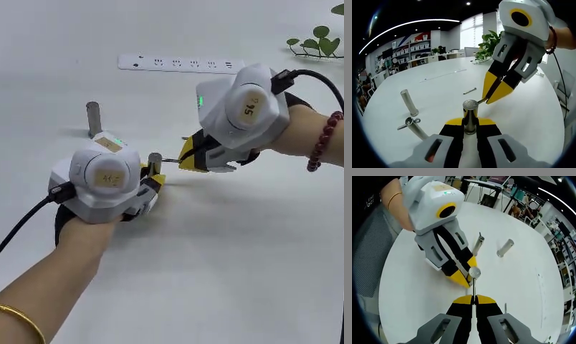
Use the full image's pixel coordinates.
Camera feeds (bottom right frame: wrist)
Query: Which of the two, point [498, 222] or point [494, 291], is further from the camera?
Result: Point [498, 222].
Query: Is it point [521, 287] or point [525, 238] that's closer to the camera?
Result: Point [521, 287].
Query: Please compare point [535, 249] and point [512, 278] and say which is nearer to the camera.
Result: Point [512, 278].
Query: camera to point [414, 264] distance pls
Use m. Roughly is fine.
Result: Roughly 0.17 m.
